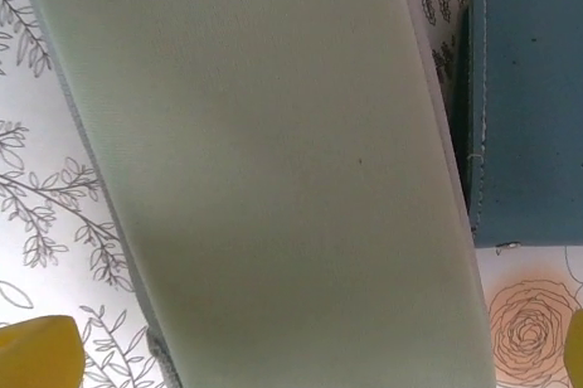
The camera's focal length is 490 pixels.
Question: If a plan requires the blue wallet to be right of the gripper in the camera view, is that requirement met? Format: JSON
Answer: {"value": "yes"}

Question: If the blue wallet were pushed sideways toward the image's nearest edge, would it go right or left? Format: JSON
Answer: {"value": "right"}

